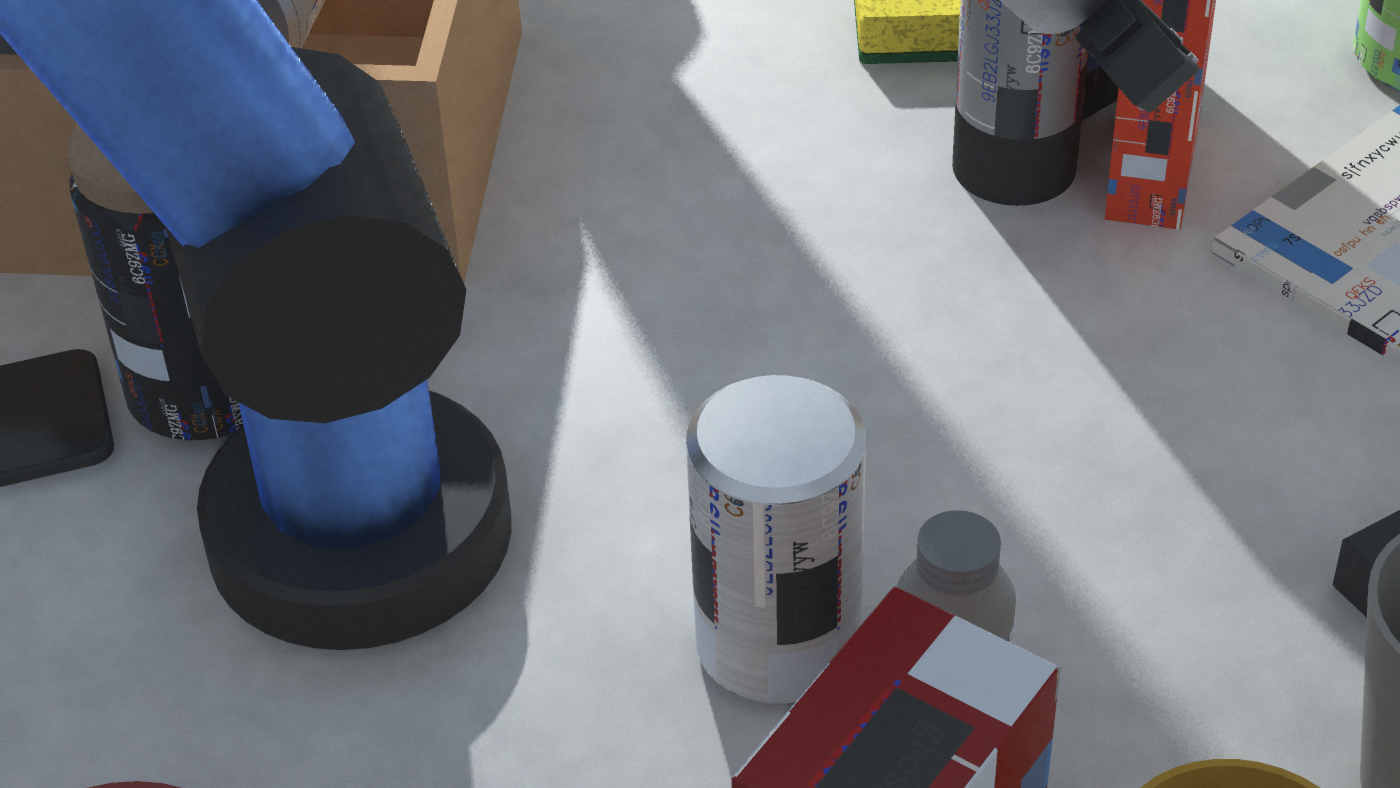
Along the viewing direction, how far away is the can at (775, 532)? Measure in centimetres.
about 90.3cm

Please tell me whether the spot at (1145, 360) or the spot at (219, 328) is farther from the camera.
the spot at (1145, 360)

Does the spot at (145, 17) fall at a range of less than 60cm from the camera?
no

Say the depth of the spot at (307, 166). Measure in centimetres.
about 87.1cm

How far is the spot at (753, 779) from where the picture was taken? Measure in centimetres.
about 75.0cm

What distance separates the spot at (428, 517) from the camera? Measure in centimetres.
about 100.6cm

